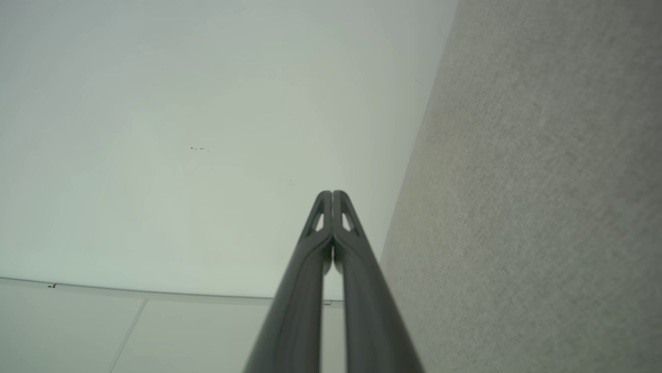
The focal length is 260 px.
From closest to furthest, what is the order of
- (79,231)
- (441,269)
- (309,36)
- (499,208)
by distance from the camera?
(499,208) → (441,269) → (309,36) → (79,231)

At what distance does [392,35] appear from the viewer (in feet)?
1.675

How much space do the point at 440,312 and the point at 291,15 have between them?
56.1cm

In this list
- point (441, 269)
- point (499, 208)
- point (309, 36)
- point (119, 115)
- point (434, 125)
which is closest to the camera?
point (499, 208)

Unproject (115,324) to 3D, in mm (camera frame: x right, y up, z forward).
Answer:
(-713, -476, 802)

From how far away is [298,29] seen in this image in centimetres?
51.2

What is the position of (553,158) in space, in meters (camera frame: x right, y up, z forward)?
(0.138, 0.015, 0.151)

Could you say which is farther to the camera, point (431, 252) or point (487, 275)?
point (431, 252)

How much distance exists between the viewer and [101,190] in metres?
0.756

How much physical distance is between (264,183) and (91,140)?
1.560 ft

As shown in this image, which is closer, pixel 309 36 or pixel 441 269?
pixel 441 269

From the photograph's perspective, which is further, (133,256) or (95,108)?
(133,256)

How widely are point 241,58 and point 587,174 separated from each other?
1.953 feet

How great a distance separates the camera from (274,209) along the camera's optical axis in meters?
0.789

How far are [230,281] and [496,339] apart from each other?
39.69 inches

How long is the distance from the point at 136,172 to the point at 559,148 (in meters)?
0.901

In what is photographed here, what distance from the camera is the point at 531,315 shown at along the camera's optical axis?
0.158 m

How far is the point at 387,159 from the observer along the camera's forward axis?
67.5 centimetres

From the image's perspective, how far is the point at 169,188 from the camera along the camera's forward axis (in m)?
0.750

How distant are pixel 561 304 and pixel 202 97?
0.690 meters

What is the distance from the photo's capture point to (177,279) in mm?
1003

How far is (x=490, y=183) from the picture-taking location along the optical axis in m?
0.206

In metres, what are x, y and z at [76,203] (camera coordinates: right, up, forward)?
(-0.827, -0.072, 0.789)
